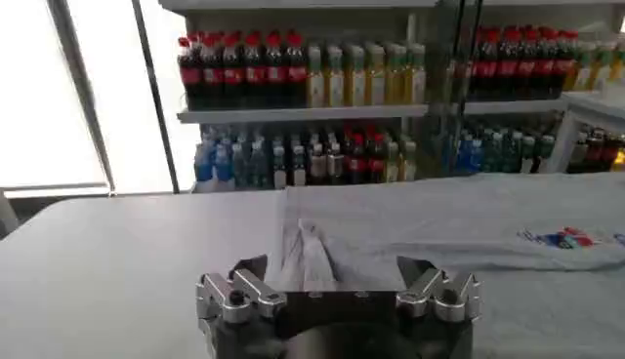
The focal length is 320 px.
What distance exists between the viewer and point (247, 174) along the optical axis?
122.4cm

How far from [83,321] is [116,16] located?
68.66 inches

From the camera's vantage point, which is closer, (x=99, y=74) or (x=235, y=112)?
(x=235, y=112)

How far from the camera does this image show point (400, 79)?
113.7 cm

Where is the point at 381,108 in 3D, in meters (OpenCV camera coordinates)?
(0.239, -0.265, 1.138)

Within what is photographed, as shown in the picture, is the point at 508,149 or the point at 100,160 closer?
the point at 508,149

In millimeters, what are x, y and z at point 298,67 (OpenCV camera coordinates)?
(-52, -393, 1093)

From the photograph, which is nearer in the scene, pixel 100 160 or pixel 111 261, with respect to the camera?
pixel 111 261

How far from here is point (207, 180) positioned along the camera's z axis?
122.8cm

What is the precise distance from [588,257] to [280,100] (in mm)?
984

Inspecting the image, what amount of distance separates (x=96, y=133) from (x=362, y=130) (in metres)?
1.437

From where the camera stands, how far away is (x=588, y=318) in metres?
0.246

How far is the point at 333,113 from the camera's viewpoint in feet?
3.719

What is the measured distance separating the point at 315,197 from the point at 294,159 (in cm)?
81.2

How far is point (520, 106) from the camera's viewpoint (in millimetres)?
1183

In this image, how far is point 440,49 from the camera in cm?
105.1

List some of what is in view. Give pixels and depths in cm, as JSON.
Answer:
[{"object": "shirt", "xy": [440, 219], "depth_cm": 37.0}]

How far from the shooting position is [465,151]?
125.5 cm
